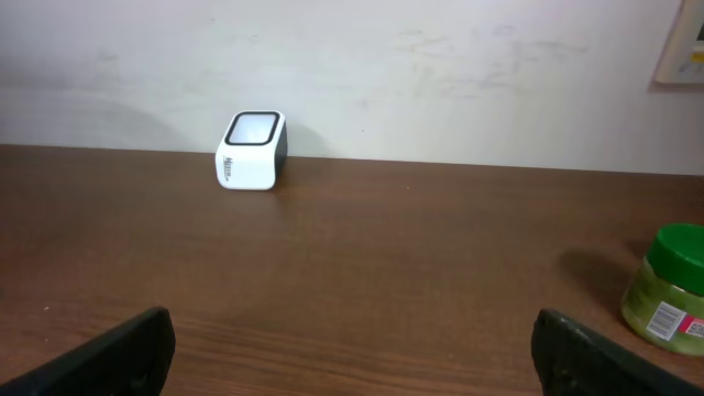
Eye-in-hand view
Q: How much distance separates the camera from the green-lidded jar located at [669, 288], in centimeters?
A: 26.5 centimeters
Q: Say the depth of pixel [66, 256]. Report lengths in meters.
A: 0.410 meters
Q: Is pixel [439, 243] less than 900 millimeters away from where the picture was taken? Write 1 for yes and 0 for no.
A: 1
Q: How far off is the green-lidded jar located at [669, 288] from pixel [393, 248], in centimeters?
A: 24.2 centimeters
